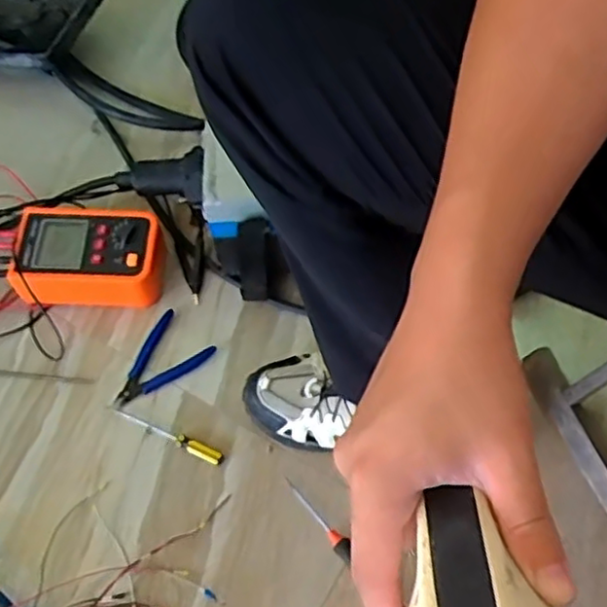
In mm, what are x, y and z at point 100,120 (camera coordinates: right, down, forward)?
(-280, -254, 980)

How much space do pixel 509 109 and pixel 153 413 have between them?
0.583 meters

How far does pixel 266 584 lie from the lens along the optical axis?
668 mm

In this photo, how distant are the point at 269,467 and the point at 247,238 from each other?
250 millimetres

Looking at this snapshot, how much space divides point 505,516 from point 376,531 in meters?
0.051

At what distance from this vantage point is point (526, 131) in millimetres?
284

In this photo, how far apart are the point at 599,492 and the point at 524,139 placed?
1.733 ft

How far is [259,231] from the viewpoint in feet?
2.435

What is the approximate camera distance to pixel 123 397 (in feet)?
2.564

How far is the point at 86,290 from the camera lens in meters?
0.817

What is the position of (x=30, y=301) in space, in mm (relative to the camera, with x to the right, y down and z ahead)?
(-322, -2, 832)

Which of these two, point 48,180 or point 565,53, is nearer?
point 565,53

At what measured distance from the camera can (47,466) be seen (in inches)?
29.60

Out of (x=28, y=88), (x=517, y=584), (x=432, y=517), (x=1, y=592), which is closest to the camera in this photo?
(x=517, y=584)

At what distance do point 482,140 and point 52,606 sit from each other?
612 millimetres

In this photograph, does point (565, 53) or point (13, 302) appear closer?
point (565, 53)

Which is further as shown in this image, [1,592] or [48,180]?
[48,180]

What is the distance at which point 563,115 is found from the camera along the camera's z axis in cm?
28.8

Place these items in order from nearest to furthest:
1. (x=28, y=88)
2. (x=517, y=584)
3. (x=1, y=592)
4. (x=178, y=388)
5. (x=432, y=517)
(x=517, y=584) < (x=432, y=517) < (x=1, y=592) < (x=178, y=388) < (x=28, y=88)

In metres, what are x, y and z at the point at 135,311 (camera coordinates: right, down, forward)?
(-0.202, 0.011, 0.841)

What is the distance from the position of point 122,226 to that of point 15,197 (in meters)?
0.187

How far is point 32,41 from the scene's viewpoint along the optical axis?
102.1cm

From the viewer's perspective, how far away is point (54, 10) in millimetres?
1041
